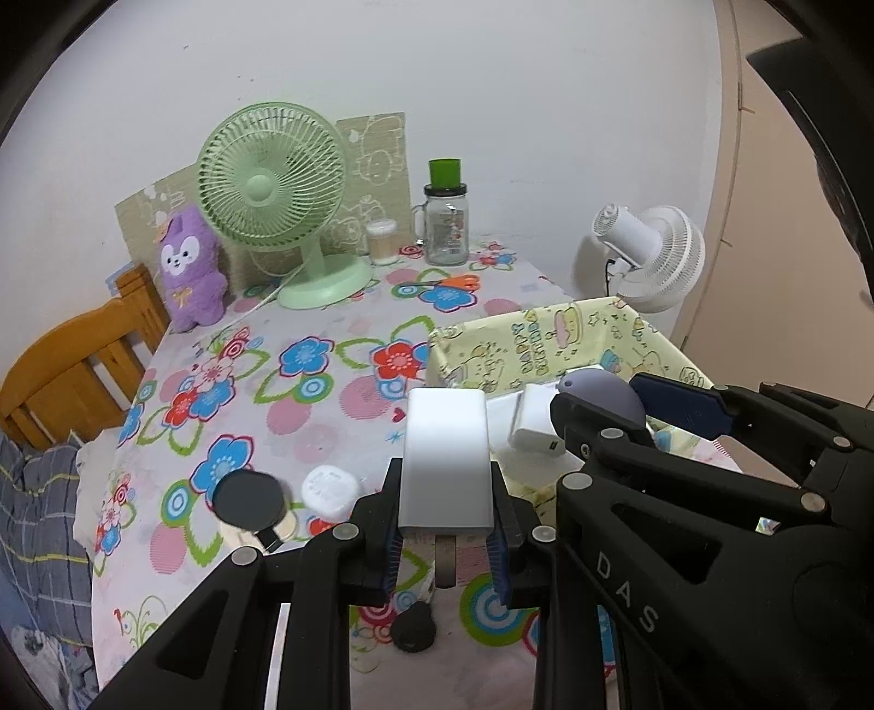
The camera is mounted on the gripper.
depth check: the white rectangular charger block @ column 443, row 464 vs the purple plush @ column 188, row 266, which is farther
The purple plush
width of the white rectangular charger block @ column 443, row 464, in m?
Around 0.024 meters
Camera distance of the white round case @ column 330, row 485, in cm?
Around 24.9 centimeters
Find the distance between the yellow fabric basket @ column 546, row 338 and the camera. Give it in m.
Around 0.288 meters
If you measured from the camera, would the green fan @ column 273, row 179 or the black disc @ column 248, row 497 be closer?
The black disc
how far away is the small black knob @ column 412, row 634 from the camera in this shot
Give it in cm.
Around 17.7 centimeters
